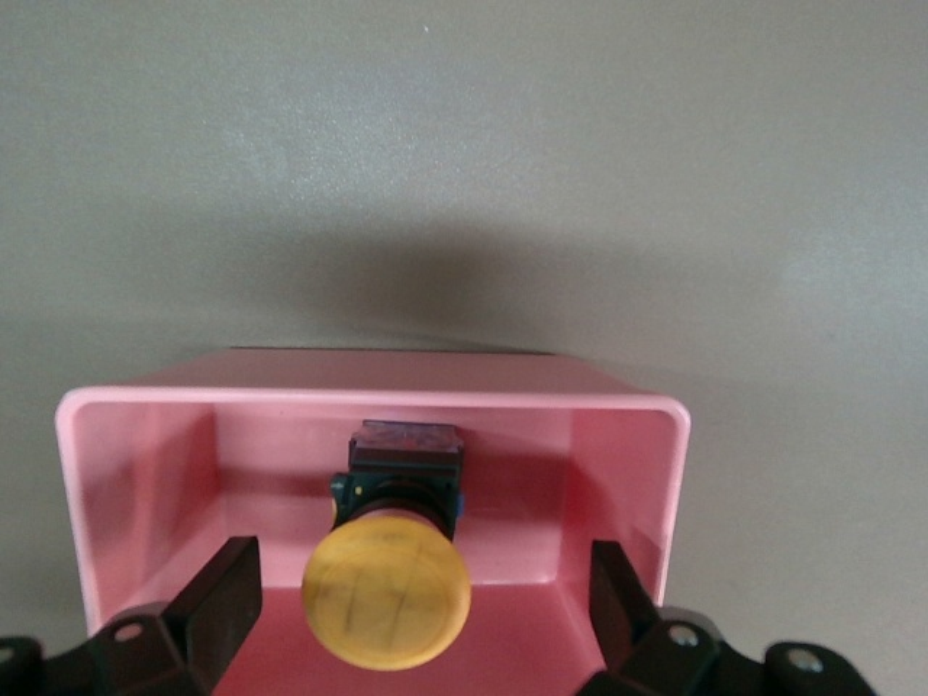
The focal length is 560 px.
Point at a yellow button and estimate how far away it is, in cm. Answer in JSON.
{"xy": [384, 580], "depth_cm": 12.3}
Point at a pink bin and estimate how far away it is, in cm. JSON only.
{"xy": [213, 448], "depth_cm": 19.3}
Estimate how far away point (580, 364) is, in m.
0.19
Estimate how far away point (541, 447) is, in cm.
20.5
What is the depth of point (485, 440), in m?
0.20
